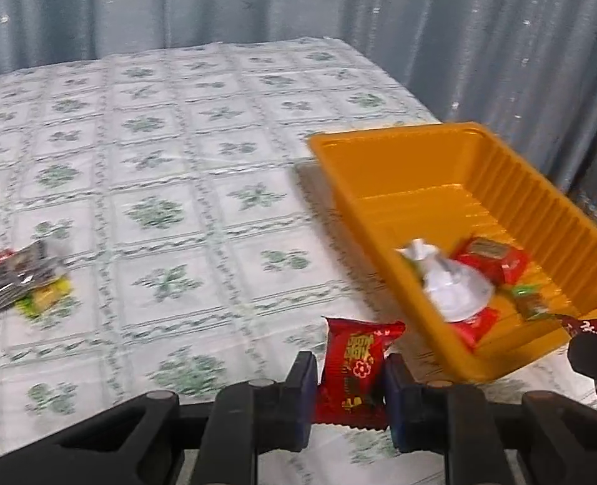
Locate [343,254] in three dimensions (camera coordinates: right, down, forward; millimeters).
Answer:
(39, 10, 405)

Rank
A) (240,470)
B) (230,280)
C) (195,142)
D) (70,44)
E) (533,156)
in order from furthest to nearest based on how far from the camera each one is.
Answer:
(533,156)
(70,44)
(195,142)
(230,280)
(240,470)

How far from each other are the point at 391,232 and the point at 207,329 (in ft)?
0.64

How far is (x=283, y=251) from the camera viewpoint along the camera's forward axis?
402 mm

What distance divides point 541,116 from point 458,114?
1.276ft

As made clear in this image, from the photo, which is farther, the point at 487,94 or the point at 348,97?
the point at 487,94

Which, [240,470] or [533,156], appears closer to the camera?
[240,470]

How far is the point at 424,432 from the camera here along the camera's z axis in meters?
0.10

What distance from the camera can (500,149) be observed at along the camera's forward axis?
452 mm

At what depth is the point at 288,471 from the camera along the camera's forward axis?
0.26 m

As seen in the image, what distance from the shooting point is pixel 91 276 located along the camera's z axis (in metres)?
0.36

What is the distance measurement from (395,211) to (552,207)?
155 mm

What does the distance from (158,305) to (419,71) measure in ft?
2.98

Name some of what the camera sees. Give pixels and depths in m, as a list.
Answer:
- tablecloth [146,155]: 0.487 m
- yellow-green sweet [46,298]: 0.327 m
- tray [583,222]: 0.366 m
- bright red packet [355,369]: 0.145 m
- grey bag [14,275]: 0.314 m

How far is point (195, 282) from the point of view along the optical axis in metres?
0.37

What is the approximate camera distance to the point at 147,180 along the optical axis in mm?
454

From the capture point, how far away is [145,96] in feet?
1.94

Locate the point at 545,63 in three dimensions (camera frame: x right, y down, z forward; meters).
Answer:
(0.685, -0.515, 1.121)
